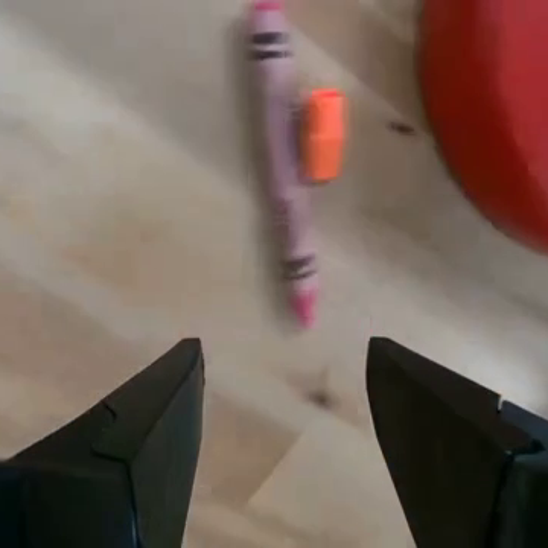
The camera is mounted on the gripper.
If the hand keeps moving straight where it points, how far until the fingertips are level with the pink crayon located at (271, 54)? Tell me briefly. The pink crayon located at (271, 54): 48 mm.
Per the end effector's camera, does it need to go up or down to point at the pink crayon located at (271, 54)? Answer in a sentence. The gripper should go up.
